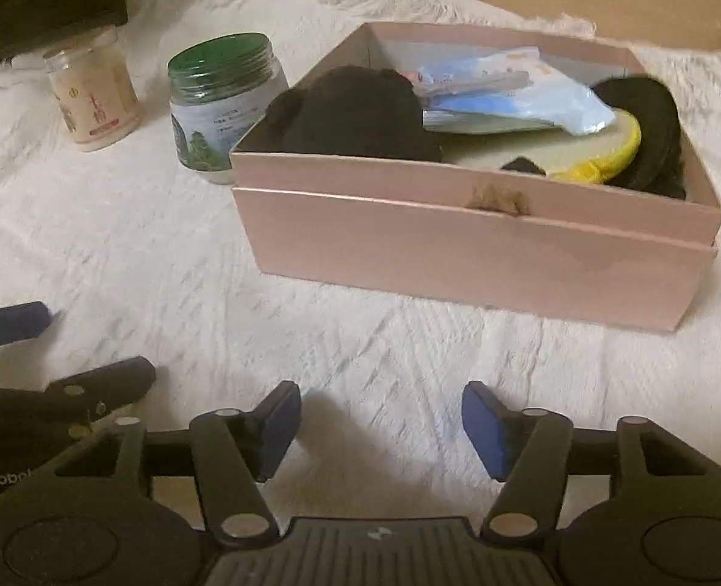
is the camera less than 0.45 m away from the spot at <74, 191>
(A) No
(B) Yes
B
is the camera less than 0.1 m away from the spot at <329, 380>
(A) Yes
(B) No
B
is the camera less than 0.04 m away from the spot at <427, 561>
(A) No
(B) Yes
A
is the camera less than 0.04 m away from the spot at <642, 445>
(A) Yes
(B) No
B
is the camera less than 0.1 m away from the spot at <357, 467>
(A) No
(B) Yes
A
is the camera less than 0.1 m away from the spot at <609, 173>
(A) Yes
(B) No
B
